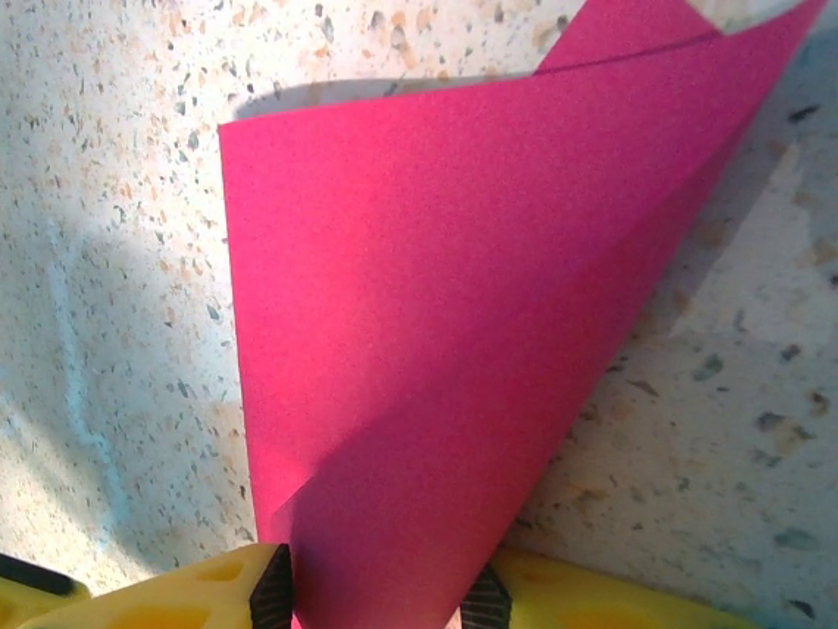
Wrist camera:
Check the distance from my fingertips to the paper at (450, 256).
(A) 0.025 m
(B) 0.052 m
=> (B) 0.052 m
